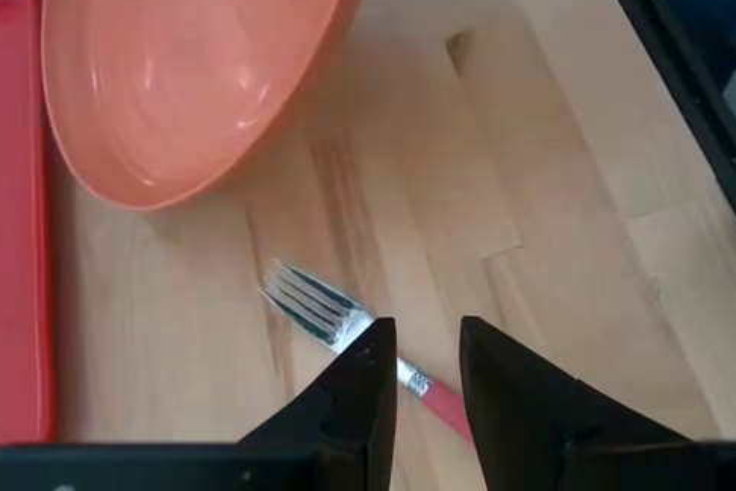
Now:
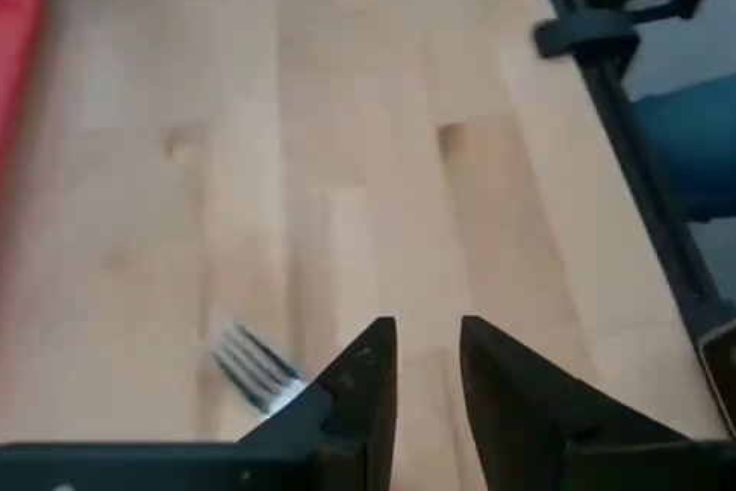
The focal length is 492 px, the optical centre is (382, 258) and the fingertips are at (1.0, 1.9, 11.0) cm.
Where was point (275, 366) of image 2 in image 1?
[331, 300]
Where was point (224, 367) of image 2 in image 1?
[284, 307]
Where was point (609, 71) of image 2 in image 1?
out of view
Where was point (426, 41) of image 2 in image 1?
out of view
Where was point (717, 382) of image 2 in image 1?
out of view
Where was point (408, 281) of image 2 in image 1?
[439, 198]
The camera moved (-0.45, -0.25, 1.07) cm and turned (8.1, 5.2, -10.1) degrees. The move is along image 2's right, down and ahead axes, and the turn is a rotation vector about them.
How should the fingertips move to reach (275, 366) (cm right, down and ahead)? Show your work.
Same point in image 1: (331, 300)
Lens distortion: small
Without the rotation = (331, 300) rotated by (-8.1, -5.2, 10.1) degrees = (271, 358)
Disparity in y = 358 − 366 = -8 px, too small to triangulate
Depth by eye ≈ 23.8 cm
Right of the camera = (x − centre x) × depth / focal length = (275 − 382) × 23.8 / 492 = -5.2 cm
Down from the camera = (y − centre y) × depth / focal length = (366 − 258) × 23.8 / 492 = 5.2 cm
From the fingertips = (right, down, depth) − fingertips = (-5.2, 5.2, 23.8) − (1.0, 1.9, 11.0) = (-6.2, 3.3, 12.8) cm
Between the fingers? no
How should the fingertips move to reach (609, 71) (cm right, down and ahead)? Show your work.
Same point in image 1: out of view, so can't triangulate
Depth by eye ≈ 28.9 cm
Right of the camera ≈ 13.5 cm
Down from the camera ≈ -11.1 cm
From the fingertips = (right, down, depth) − fingertips = (13.5, -11.1, 28.9) − (1.0, 1.9, 11.0) = (12.5, -13.0, 17.9) cm
Between the fingers? no
